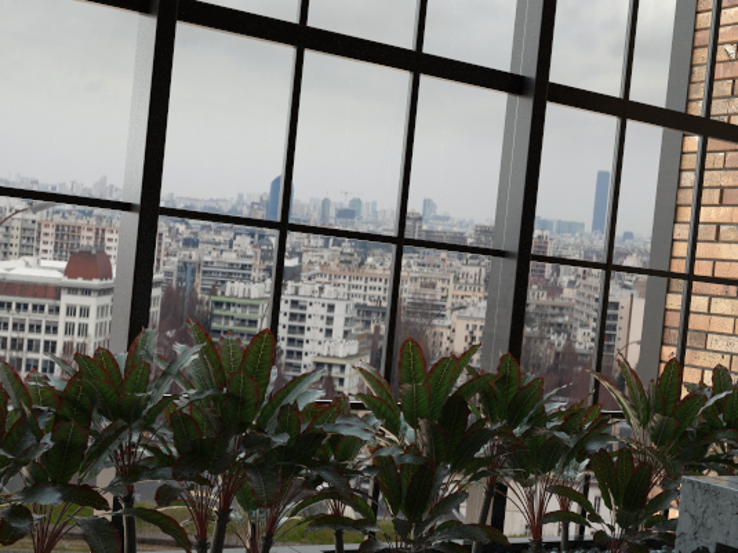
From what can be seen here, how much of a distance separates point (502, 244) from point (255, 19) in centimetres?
106

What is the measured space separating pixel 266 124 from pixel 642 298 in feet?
4.99

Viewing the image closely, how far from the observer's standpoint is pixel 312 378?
3033 mm

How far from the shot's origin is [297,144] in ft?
11.6

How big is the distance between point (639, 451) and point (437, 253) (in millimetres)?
872

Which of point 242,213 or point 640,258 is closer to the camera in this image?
point 242,213

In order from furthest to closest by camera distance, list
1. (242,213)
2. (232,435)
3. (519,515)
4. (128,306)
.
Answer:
1. (519,515)
2. (242,213)
3. (128,306)
4. (232,435)

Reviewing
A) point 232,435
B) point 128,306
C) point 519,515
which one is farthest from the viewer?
point 519,515

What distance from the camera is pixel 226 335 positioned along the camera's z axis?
3.18 meters

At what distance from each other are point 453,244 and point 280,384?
0.71m

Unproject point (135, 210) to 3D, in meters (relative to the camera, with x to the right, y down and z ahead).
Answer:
(-0.60, -0.17, 3.24)

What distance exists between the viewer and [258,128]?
136 inches

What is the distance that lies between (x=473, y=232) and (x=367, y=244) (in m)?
0.39

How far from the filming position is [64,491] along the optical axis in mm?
2604

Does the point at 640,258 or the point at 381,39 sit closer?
the point at 381,39

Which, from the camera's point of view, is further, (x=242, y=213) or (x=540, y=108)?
(x=540, y=108)

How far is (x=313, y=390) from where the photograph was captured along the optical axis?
317 centimetres

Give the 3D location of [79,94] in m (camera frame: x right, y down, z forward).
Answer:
(-0.74, -0.46, 3.21)

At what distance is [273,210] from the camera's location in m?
3.50

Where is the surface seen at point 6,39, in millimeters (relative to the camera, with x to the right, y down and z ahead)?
(-891, -583, 3120)

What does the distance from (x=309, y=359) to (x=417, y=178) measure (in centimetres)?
64

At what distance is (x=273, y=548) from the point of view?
3.30 metres

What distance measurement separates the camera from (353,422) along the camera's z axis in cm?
308
